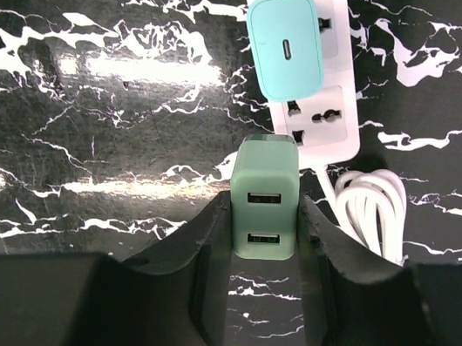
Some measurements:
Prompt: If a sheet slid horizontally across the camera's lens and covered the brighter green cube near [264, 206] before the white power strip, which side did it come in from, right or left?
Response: Left

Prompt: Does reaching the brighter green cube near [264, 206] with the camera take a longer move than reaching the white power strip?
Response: No

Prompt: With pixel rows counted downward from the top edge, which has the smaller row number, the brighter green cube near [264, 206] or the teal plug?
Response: The teal plug

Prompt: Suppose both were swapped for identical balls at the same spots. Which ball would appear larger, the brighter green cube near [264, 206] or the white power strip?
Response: The brighter green cube

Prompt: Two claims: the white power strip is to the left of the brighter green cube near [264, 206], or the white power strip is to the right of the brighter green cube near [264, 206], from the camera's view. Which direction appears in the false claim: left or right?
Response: Left

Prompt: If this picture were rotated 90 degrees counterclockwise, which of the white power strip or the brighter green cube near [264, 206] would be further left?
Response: The white power strip

